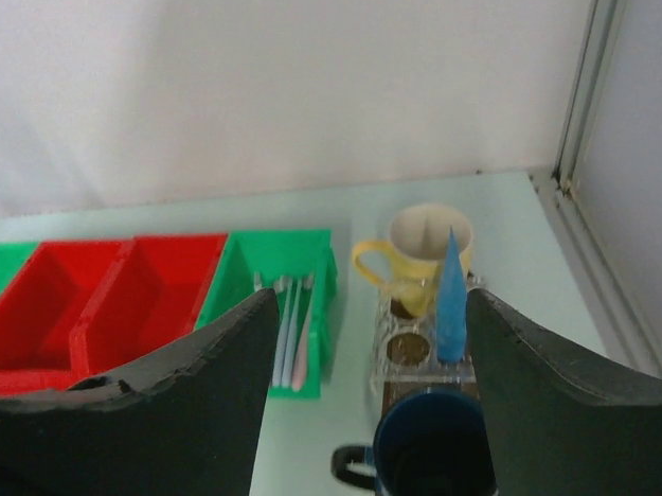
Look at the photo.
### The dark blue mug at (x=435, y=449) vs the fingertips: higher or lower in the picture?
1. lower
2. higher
1.

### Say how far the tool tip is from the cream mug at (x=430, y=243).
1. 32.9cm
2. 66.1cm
1.

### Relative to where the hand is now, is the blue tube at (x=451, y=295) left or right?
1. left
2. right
2.

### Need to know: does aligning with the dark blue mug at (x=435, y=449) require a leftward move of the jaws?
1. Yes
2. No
2.

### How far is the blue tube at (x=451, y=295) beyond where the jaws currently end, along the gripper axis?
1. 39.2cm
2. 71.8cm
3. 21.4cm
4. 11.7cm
4.

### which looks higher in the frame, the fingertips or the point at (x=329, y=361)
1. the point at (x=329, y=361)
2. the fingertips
2.

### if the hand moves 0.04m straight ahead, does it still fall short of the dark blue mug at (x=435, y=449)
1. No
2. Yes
1.

